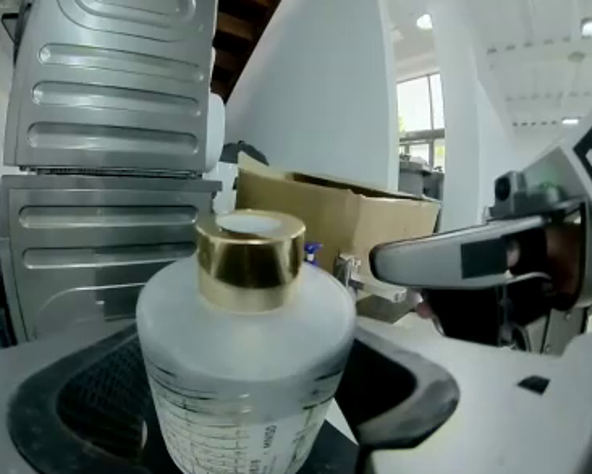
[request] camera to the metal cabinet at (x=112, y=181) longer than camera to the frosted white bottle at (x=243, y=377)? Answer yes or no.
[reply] yes
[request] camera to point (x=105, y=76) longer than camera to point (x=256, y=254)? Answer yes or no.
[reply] yes
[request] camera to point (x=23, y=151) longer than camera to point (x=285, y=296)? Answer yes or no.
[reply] yes
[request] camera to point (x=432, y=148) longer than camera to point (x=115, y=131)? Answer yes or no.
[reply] yes
